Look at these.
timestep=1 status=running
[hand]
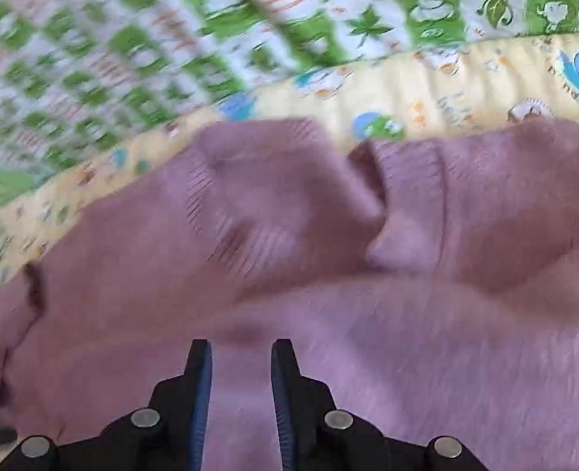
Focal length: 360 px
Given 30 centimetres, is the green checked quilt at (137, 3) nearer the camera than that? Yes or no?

yes

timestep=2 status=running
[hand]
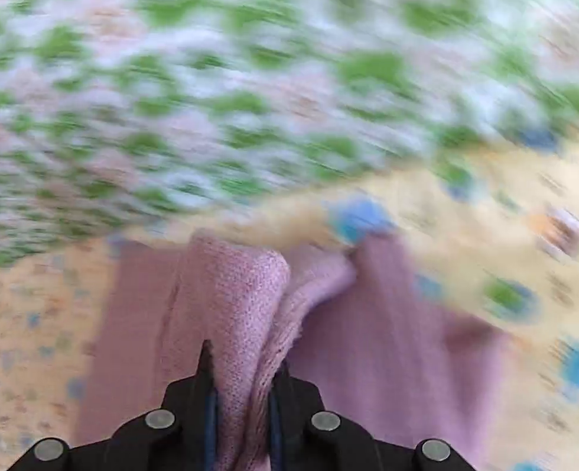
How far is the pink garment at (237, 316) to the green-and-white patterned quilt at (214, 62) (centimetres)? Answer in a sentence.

The green-and-white patterned quilt at (214, 62) lies at a distance from the pink garment at (237, 316) of about 14.2 centimetres.

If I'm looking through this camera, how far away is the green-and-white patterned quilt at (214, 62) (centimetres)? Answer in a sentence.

The camera's distance to the green-and-white patterned quilt at (214, 62) comes out to 17.8 centimetres.

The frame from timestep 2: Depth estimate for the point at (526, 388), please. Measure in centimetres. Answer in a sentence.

Seen from the camera, the point at (526, 388) lies at a depth of 13.1 centimetres.

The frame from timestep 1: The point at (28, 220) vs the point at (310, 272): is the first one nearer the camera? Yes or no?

no

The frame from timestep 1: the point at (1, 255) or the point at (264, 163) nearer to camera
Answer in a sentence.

Measured from the camera, the closer of the point at (1, 255) and the point at (264, 163) is the point at (264, 163).

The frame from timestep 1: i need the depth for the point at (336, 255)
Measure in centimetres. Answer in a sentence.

The z-distance from the camera to the point at (336, 255) is 15.3 centimetres.

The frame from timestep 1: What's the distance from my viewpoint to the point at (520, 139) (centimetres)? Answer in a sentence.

From where the picture was taken, the point at (520, 139) is about 13.8 centimetres away.

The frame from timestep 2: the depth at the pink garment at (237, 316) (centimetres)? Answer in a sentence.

From where the picture was taken, the pink garment at (237, 316) is about 10.1 centimetres away.

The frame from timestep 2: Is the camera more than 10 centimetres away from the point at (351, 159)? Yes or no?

yes

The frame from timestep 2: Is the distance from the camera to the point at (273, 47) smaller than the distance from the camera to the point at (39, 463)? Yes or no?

no

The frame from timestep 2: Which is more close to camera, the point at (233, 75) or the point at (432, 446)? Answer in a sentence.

For the point at (233, 75) versus the point at (432, 446), closer to the camera is the point at (432, 446).

